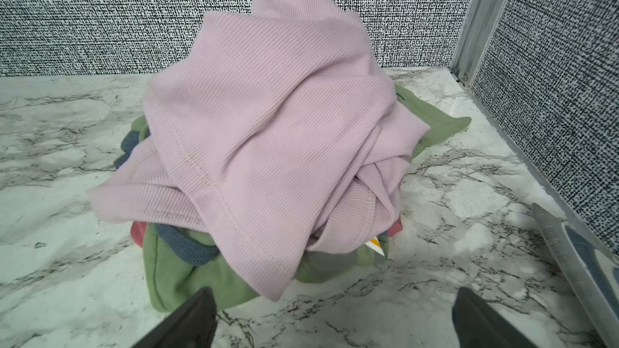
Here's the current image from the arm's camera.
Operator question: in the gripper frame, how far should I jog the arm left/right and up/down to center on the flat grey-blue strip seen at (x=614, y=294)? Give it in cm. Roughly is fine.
right by 18cm, down by 5cm
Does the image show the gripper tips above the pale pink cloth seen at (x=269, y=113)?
no
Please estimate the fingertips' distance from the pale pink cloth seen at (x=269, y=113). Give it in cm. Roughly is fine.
about 9cm
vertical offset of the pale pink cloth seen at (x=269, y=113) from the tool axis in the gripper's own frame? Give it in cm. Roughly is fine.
up by 5cm
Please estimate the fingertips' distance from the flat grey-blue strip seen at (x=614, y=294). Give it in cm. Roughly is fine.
about 19cm
